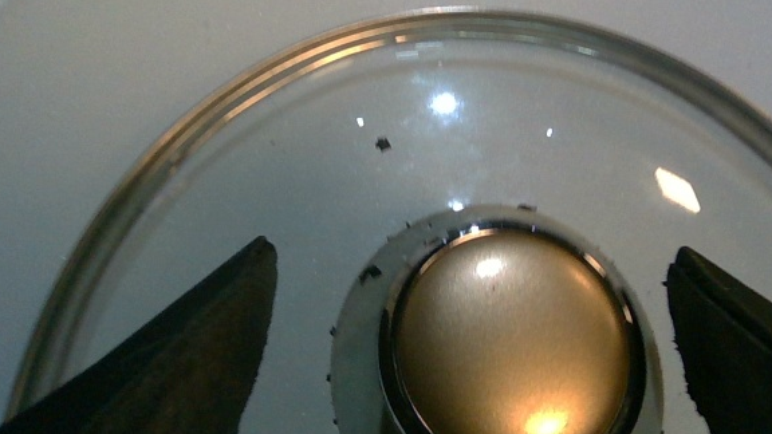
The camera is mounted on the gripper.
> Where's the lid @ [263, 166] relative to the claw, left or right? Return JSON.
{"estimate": "left"}
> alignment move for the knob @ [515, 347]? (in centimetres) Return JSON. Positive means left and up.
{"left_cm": -0.6, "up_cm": 0.0}
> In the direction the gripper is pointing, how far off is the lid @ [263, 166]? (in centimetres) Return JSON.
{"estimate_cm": 7.1}
